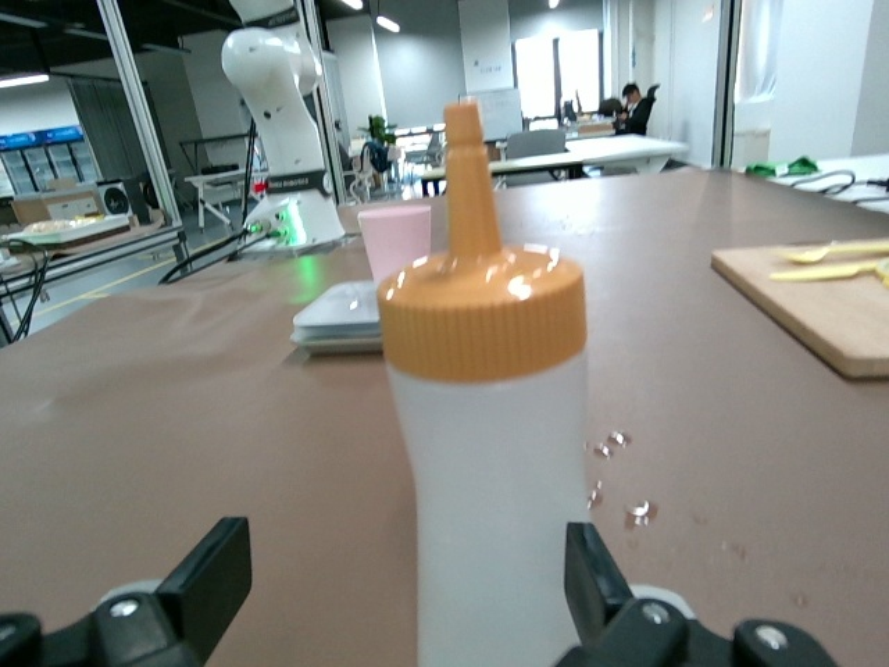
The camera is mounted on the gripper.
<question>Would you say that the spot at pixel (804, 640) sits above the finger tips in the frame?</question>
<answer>no</answer>
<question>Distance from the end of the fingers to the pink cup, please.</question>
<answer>40.5 centimetres</answer>
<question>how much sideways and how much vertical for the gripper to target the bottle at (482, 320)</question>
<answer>1.7 centimetres right, then 7.0 centimetres up</answer>
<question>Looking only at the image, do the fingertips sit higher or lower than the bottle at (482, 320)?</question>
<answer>lower</answer>
